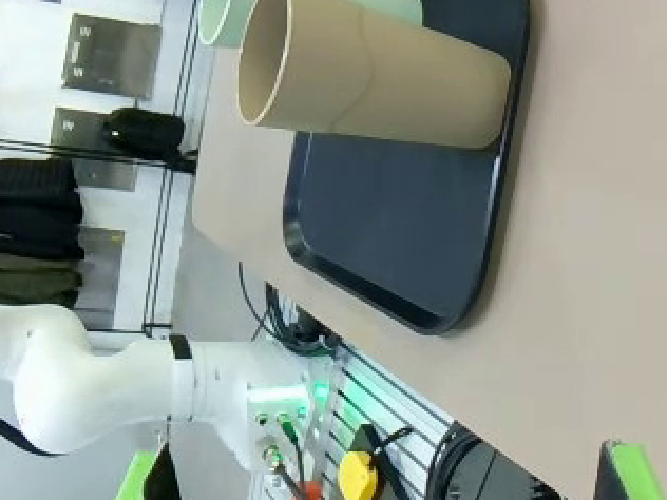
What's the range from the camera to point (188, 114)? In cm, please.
The depth of point (188, 114) is 426.3 centimetres.
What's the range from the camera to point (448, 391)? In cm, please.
The depth of point (448, 391) is 50.6 centimetres.
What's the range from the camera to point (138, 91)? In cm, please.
The depth of point (138, 91) is 413.7 centimetres.
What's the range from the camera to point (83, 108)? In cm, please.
The depth of point (83, 108) is 404.0 centimetres.
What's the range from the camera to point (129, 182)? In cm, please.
The depth of point (129, 182) is 426.5 centimetres.
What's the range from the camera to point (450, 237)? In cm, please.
The depth of point (450, 237) is 52.0 centimetres.
